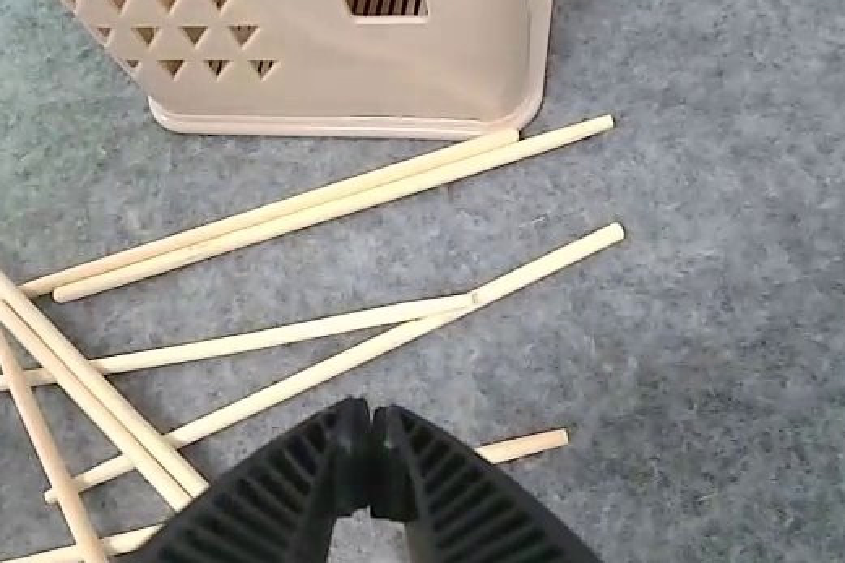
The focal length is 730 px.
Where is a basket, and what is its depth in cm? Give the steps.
Pixel: (302, 44)
Endpoints: (86, 26), (549, 26)
Size in the image = 549 - 86 = 463 px
True size ≈ 14.7 cm
Distance from the camera = focal length × true size / size in the image = 730 × 14.7 / 463 = 23.2 cm
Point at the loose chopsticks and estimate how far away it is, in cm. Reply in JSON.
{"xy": [286, 336], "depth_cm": 23.0}
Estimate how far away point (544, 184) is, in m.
0.236
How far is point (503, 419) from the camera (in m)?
0.212
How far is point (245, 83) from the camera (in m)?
0.235
